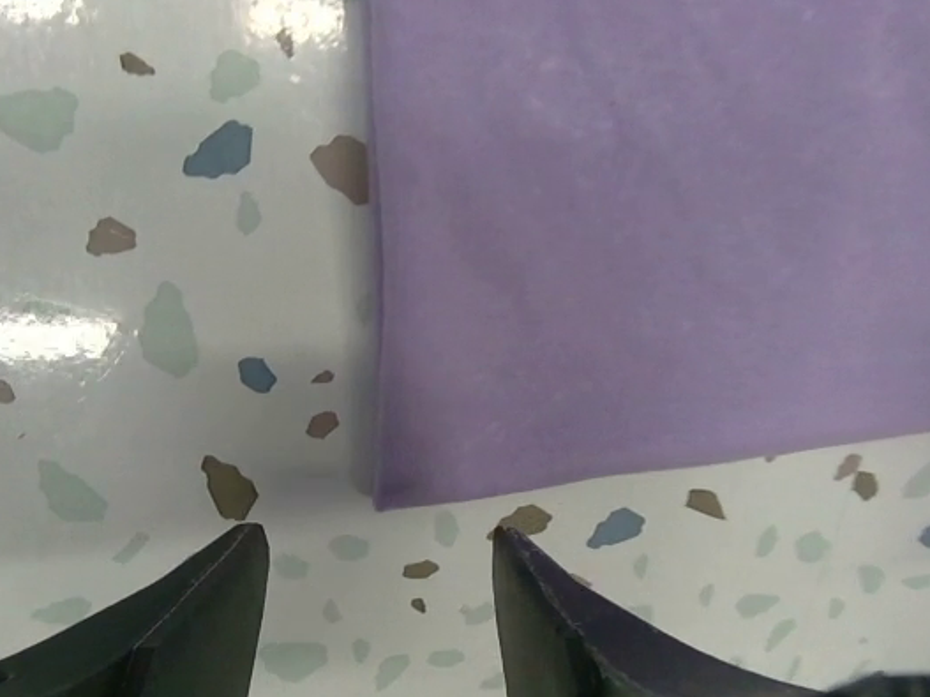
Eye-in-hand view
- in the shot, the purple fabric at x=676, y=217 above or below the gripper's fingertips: above
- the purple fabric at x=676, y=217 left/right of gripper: right
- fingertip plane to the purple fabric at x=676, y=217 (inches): 2.9
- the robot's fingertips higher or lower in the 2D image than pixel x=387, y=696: higher
